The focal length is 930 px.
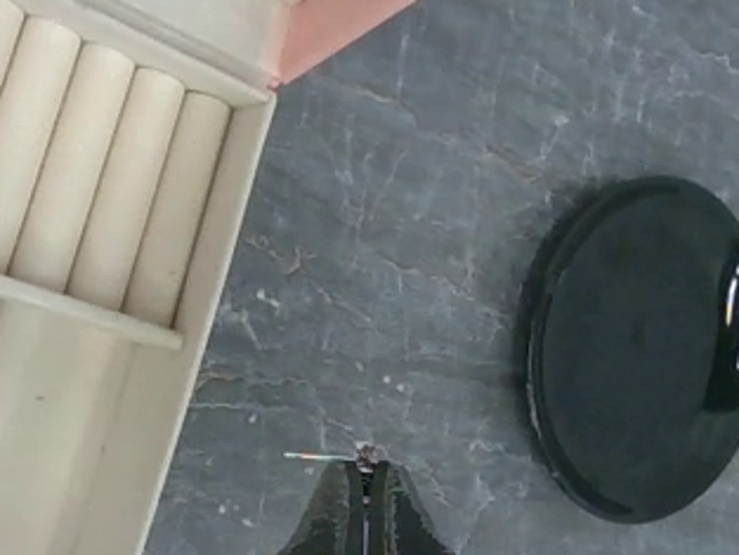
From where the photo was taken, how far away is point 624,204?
0.384 m

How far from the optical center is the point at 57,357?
9.38 inches

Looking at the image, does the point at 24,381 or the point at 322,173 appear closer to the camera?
the point at 24,381

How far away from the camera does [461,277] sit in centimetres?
36.4

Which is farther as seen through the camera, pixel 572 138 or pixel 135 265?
pixel 572 138

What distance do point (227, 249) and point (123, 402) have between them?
56 millimetres

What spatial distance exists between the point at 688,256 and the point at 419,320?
0.140 metres

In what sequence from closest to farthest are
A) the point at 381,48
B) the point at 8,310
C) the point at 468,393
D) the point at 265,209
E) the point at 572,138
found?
the point at 8,310 → the point at 265,209 → the point at 381,48 → the point at 468,393 → the point at 572,138

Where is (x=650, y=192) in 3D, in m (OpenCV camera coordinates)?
(0.119, -0.035, 0.392)

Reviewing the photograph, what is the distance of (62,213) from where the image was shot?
0.217 m

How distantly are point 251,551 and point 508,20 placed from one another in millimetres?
226

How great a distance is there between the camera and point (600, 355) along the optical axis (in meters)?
0.395

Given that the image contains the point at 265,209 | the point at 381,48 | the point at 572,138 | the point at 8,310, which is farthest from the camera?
the point at 572,138

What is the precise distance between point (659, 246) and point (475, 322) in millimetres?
97

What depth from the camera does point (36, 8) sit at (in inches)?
8.26

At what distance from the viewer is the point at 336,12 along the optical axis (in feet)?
0.697

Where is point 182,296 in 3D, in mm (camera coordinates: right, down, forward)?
(-47, 5, 232)

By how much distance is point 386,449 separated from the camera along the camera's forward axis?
34.8 cm

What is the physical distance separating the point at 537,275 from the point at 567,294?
0.015 m

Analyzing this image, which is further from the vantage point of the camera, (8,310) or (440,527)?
(440,527)

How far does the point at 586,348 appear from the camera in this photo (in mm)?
390

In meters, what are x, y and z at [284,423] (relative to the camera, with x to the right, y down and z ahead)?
(-0.030, 0.052, 0.326)

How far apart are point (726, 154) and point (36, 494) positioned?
349 millimetres
